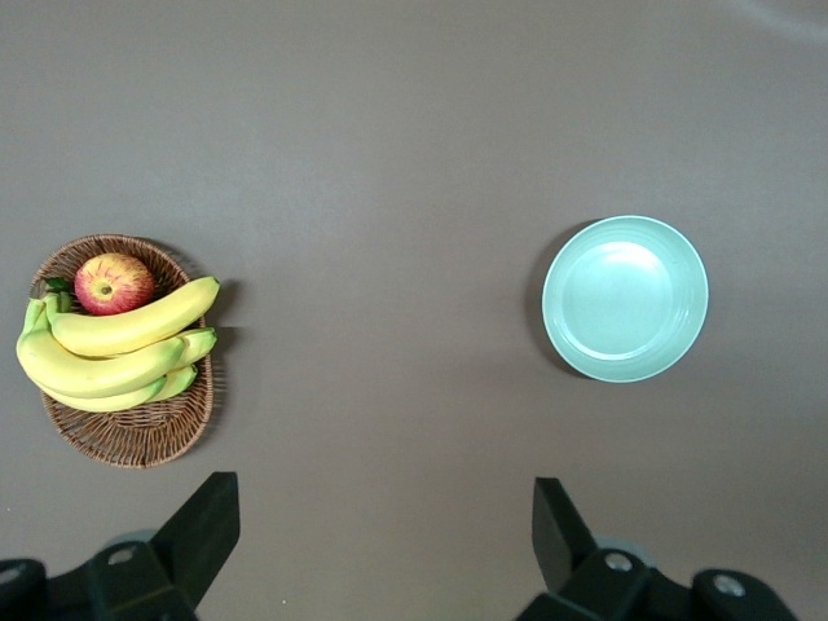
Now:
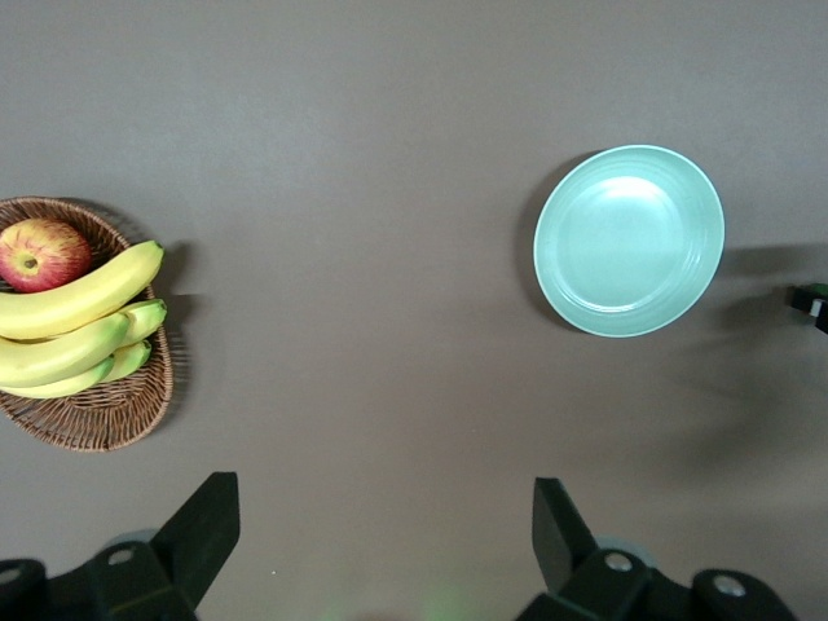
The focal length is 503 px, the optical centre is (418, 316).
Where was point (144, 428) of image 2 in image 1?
[180, 448]
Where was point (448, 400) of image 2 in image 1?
[460, 435]
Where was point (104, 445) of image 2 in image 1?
[141, 462]
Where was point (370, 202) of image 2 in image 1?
[401, 253]
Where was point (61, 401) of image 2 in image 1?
[106, 419]
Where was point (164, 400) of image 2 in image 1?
[203, 422]
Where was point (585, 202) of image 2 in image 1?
[587, 262]
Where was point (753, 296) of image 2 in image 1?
[737, 352]
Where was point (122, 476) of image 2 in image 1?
[151, 496]
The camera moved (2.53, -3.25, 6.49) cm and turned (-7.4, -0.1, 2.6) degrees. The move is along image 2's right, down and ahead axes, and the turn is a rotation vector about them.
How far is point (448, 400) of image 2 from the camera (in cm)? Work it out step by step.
Same point in image 1: (460, 435)
Lens distortion: small
Corrected for the turn = (460, 435) rotated by (7.4, 0.1, -2.6) degrees = (464, 366)
Parallax in y = 366 - 400 = -34 px
Pixels from centre = 366 - 316 = 50 px
Depth = (focal length * move down - pixels from centre * move ahead) / parallax = (503 * (-3.25) - 50 * 6.49) / (-34) = (-1634.75 - 324.5) / (-34) = -1959.25 / (-34) = 57.6 cm
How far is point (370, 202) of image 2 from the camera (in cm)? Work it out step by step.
Same point in image 1: (401, 253)
Lens distortion: small
Corrected for the turn = (401, 253) rotated by (7.4, 0.1, -2.6) degrees = (397, 186)
Parallax in x = 397 - 370 = 27 px
Pixels from centre = 397 - 418 = -21 px
Depth = (focal length * move right - pixels from centre * move ahead) / parallax = (503 * 2.53 - (-21) * 6.49) / 27 = (1272.59 - (-136.29)) / 27 = 1408.88 / 27 = 52.2 cm
